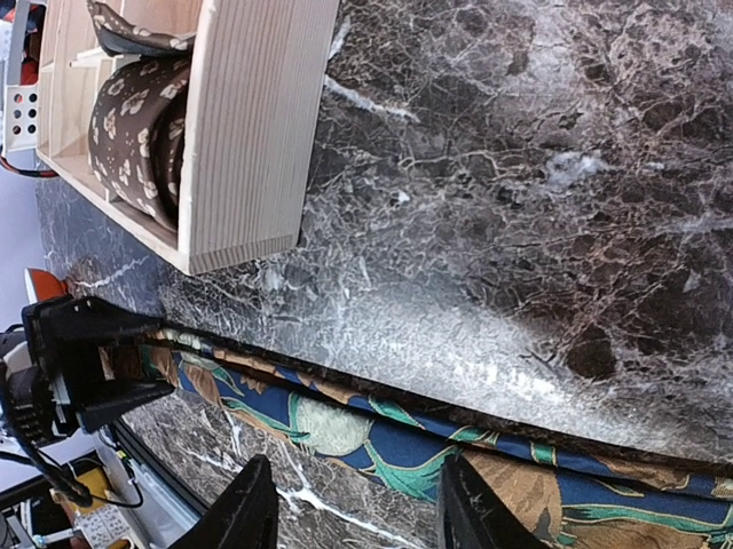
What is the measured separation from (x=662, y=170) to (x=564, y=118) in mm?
31

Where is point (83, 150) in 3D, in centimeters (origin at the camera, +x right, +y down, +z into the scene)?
(-21.6, -9.9, 24.9)

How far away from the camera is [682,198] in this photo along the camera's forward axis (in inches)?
3.03

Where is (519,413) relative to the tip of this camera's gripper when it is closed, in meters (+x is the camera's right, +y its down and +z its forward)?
(0.055, -0.005, 0.026)

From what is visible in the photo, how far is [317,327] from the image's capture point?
0.17 meters

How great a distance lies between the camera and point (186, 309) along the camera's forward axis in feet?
0.77

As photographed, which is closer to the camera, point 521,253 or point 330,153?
point 521,253

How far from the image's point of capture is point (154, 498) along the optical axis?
0.46m

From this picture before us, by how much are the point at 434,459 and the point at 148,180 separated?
13.4 centimetres

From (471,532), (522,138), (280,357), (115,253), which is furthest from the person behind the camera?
(115,253)

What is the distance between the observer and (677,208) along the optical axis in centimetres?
7.8

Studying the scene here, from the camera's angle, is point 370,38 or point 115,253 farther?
point 115,253

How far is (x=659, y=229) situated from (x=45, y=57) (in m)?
0.43

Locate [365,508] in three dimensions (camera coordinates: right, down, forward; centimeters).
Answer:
(0.5, 12.0, 17.8)

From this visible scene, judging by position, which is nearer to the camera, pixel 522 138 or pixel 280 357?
pixel 522 138

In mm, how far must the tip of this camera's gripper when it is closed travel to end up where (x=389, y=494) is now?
89

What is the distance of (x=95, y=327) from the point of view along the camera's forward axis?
22.6 centimetres

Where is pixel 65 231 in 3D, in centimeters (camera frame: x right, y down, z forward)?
(-38.2, -5.7, 41.8)

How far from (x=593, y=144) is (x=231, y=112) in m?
0.11

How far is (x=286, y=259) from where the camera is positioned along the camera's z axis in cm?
16.8

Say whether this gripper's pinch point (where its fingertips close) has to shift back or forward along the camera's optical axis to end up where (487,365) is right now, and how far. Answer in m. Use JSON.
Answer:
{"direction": "forward", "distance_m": 0.029}

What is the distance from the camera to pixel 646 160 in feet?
0.27

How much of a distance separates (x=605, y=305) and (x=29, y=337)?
1.037 ft

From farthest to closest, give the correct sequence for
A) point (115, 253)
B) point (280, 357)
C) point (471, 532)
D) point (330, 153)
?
point (115, 253), point (280, 357), point (330, 153), point (471, 532)

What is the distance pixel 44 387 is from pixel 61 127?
0.19 meters

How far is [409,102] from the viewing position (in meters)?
0.12

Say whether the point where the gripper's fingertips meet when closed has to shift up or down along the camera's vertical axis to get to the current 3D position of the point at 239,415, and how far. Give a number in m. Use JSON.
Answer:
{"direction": "down", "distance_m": 0.026}
